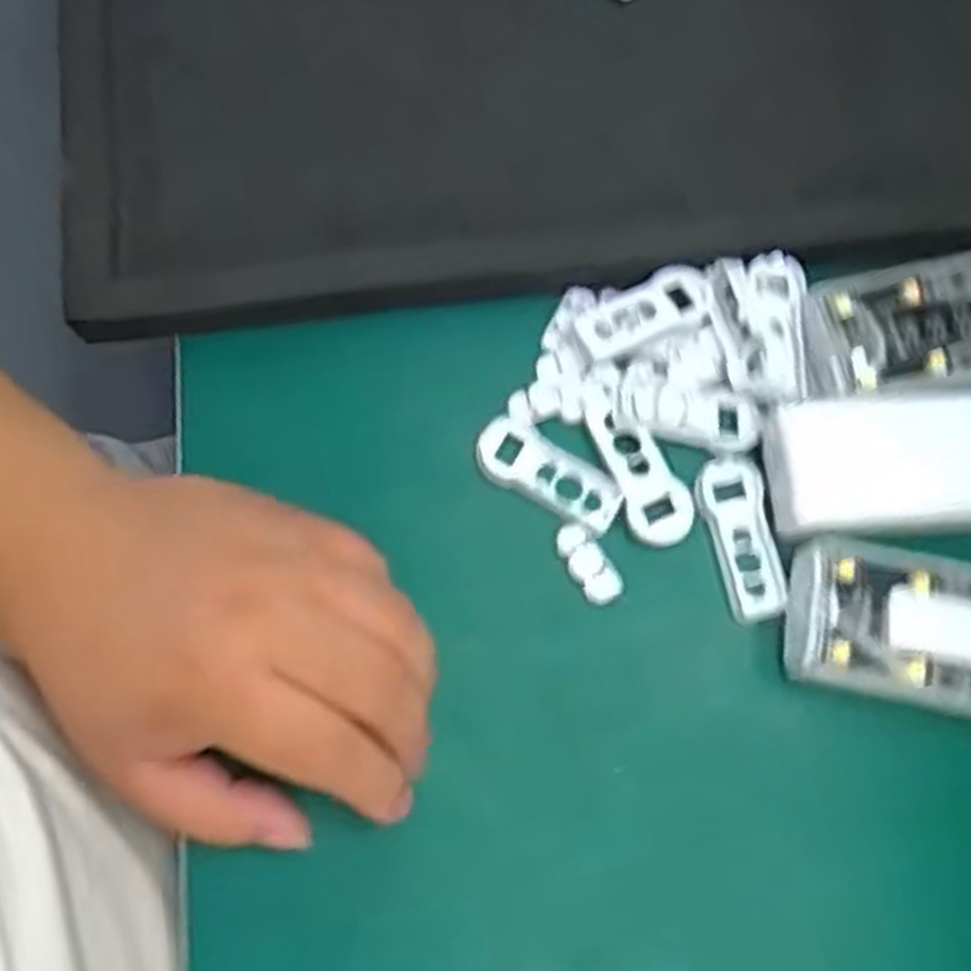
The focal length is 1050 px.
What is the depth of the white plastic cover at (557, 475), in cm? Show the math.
Edge pixels: (479, 435), (620, 511)
Real size ≈ 5.9 cm
Size in the image = √((620 − 479)² + (511 − 435)²) = 160 px
Distance from the camera = focal length × real size / size in the image = 1050 × 5.9 / 160 = 38.7 cm
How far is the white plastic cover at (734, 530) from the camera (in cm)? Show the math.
Edge pixels: (721, 457), (762, 623)
Real size ≈ 6.3 cm
Size in the image = √((762 − 721)² + (623 − 457)²) = 171 px
Distance from the camera = focal length × real size / size in the image = 1050 × 6.3 / 171 = 38.7 cm
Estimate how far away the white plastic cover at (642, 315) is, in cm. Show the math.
Edge pixels: (578, 342), (708, 283)
Real size ≈ 5.4 cm
Size in the image = √((708 − 578)² + (342 − 283)²) = 143 px
Distance from the camera = focal length × real size / size in the image = 1050 × 5.4 / 143 = 39.7 cm
